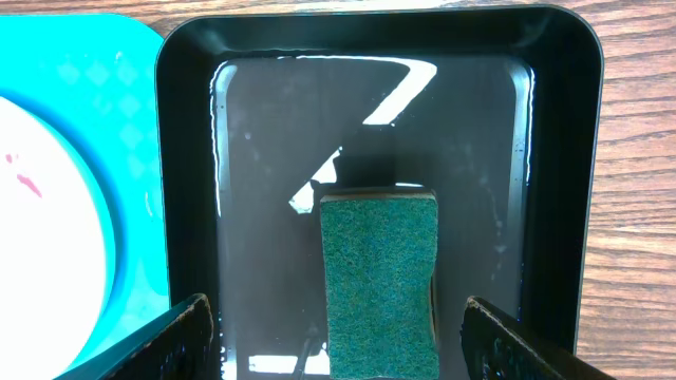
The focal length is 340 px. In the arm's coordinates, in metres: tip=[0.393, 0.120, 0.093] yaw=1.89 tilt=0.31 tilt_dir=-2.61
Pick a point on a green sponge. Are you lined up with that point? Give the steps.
Green sponge: pixel (378, 226)
Going straight down, the gripper lands at: (345, 244)
Gap right in the picture ≈ 0.015 m
Gap up in the picture ≈ 0.009 m
Picture right, in the arm's axes = (cos(yaw), sin(yaw)) = (cos(1.89), sin(1.89)) = (-0.314, 0.949)
Picture up, in the arm's axes = (-sin(yaw), cos(yaw)) = (-0.949, -0.314)
Move = gap right × picture right + gap up × picture up = 0.015 × (-0.314, 0.949) + 0.009 × (-0.949, -0.314) = (-0.013, 0.011) m
Goal = tip + move = (0.393, 0.120) + (-0.013, 0.011) = (0.380, 0.131) m
Length of the move = √((-0.013)² + 0.011²) = 0.017 m
Lined up (within 0.02 m)? 0.017 < 0.02, so yes
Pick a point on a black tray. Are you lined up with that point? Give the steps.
Black tray: pixel (536, 38)
Going straight down, the gripper lands at: (345, 244)
Gap right in the picture ≈ 0.086 m
Gap up in the picture ≈ 0.094 m
Picture right, in the arm's axes = (cos(yaw), sin(yaw)) = (cos(1.89), sin(1.89)) = (-0.314, 0.949)
Picture up, in the arm's axes = (-sin(yaw), cos(yaw)) = (-0.949, -0.314)
Move = gap right × picture right + gap up × picture up = 0.086 × (-0.314, 0.949) + 0.094 × (-0.949, -0.314) = (-0.116, 0.052) m
Goal = tip + move = (0.393, 0.120) + (-0.116, 0.052) = (0.277, 0.172) m
Length of the move = √((-0.116)² + 0.052²) = 0.127 m
Lined up (within 0.02 m)? 0.127 ≥ 0.02, so no
